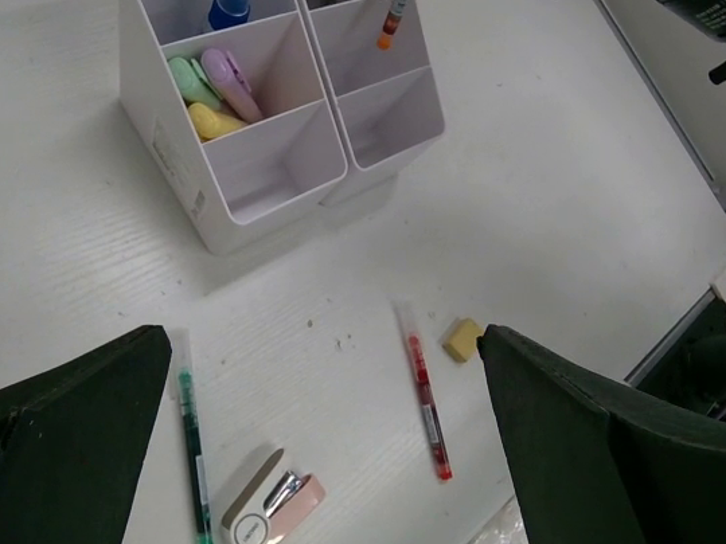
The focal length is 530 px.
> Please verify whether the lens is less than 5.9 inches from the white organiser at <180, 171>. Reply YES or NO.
NO.
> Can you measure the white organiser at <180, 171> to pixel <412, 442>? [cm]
25.9 centimetres
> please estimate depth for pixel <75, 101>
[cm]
Maybe 36.2 centimetres.
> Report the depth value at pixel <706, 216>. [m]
About 0.661 metres from the camera.
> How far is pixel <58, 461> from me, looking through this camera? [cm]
It's roughly 9.2 centimetres from the lens.
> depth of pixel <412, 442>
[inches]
Looks like 15.8 inches.
